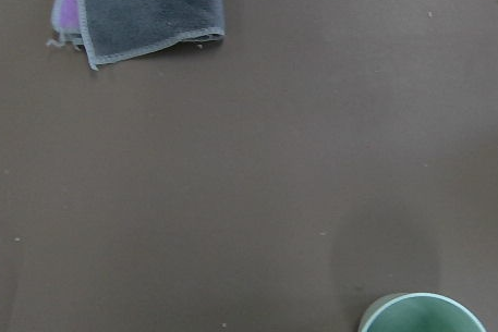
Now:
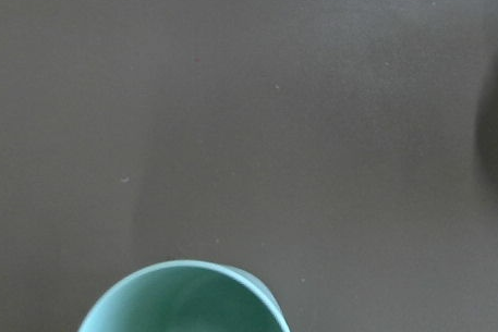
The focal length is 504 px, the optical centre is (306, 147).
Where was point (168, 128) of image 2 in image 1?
[350, 196]
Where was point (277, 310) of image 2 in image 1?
[478, 322]
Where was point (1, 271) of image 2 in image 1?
[241, 299]
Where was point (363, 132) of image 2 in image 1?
[487, 196]
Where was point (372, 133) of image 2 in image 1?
[493, 197]
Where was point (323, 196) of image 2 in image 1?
[462, 242]
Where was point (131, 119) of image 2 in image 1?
[324, 190]
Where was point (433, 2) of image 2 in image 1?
out of view
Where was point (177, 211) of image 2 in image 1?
[360, 255]
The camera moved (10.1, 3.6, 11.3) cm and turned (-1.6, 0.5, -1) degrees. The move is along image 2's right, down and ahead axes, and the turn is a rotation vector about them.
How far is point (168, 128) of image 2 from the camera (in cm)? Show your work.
In image 1: (350, 196)
Lens distortion: small
With the camera's turn undone = (350, 196) rotated by (1.6, -0.5, 1) degrees = (345, 183)
Disparity in x = 345 - 168 = 177 px
Pixels from centre = 345 - 306 = 39 px
Depth = (focal length * move right - pixels from centre * move ahead) / disparity = (504 * 10.1 - 39 * 11.3) / 177 = (5090.4 - 440.7) / 177 = 4649.7 / 177 = 26.3 cm
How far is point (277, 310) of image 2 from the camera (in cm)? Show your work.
In image 1: (478, 322)
Lens distortion: small
With the camera's turn undone = (478, 322) rotated by (1.6, -0.5, 1) degrees = (469, 309)
Disparity in x = 469 - 277 = 192 px
Pixels from centre = 469 - 306 = 163 px
Depth = (focal length * move right - pixels from centre * move ahead) / disparity = (504 * 10.1 - 163 * 11.3) / 192 = (5090.4 - 1841.9) / 192 = 3248.5 / 192 = 16.9 cm
